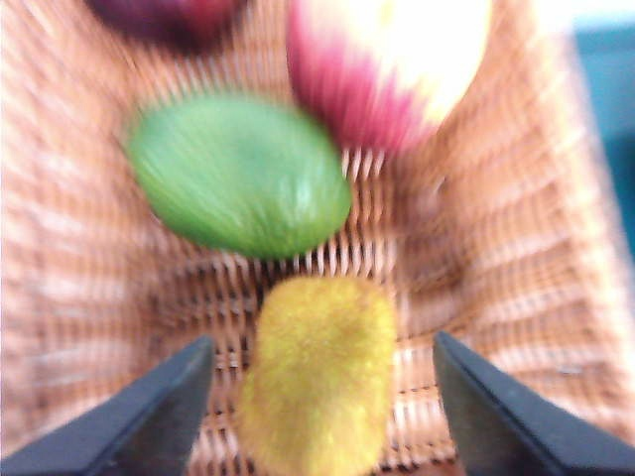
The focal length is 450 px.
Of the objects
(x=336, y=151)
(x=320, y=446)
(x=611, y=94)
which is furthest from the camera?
(x=611, y=94)

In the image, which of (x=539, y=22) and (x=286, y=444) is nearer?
(x=286, y=444)

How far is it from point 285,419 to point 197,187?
0.080 m

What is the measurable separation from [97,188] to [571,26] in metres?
0.248

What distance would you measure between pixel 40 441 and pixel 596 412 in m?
0.155

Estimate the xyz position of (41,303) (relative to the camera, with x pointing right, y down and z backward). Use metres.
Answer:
(-0.088, 0.020, -0.141)

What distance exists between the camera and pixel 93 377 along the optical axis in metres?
0.152

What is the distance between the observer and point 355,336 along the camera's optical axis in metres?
0.143

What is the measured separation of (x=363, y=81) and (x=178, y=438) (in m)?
0.119

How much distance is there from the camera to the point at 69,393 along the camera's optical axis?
14.2cm

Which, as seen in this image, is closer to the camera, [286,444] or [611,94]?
[286,444]

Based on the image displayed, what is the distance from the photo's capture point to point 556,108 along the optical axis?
0.159 metres

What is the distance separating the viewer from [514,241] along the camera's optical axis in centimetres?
17.2

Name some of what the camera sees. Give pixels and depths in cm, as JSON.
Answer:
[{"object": "basket", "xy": [516, 279], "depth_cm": 17.2}, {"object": "golden fruit", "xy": [316, 377], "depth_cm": 14.0}]

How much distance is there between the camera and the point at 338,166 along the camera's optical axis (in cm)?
16.1

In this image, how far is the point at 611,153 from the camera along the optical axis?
0.226 metres

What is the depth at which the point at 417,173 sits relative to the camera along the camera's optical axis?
0.209m

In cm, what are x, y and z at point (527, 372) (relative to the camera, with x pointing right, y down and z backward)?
(7.6, 5.0, -17.0)
